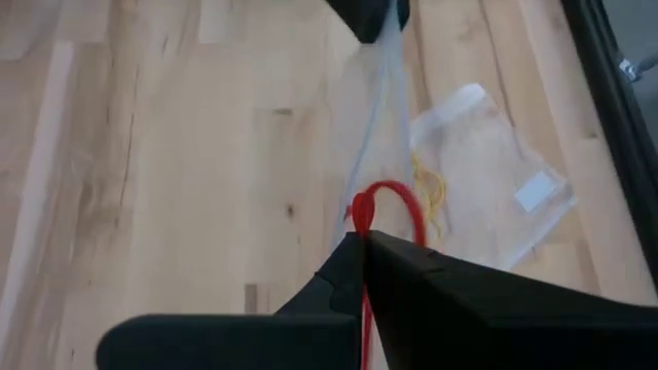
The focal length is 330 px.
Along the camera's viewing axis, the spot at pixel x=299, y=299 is 0.065 meters out.
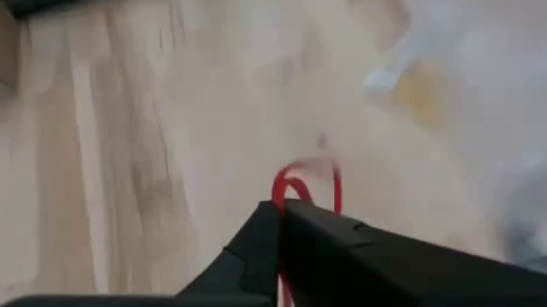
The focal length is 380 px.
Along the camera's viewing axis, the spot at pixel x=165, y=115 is 0.365 meters out.
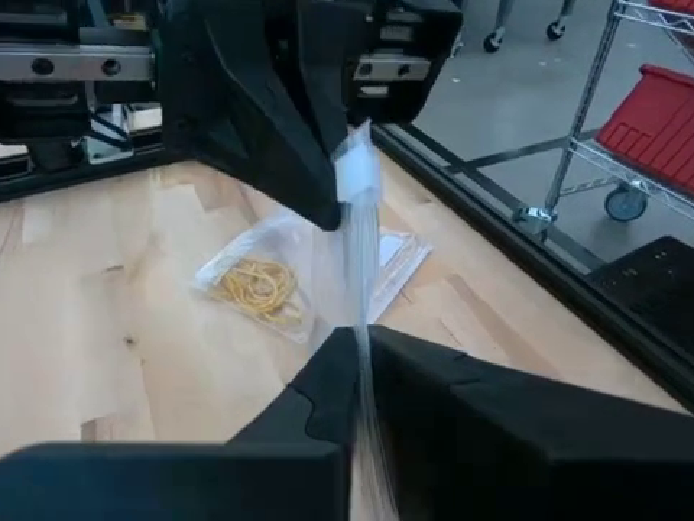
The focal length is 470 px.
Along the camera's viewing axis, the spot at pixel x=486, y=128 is 2.325 meters out.
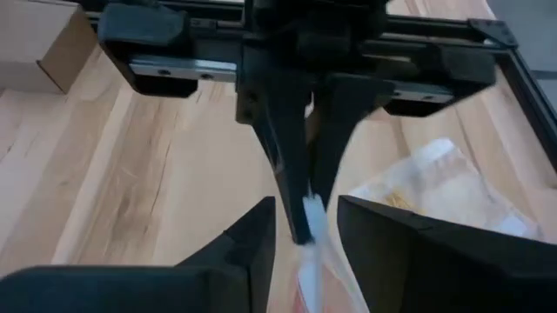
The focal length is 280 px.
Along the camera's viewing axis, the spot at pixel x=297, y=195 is 0.127 meters out.
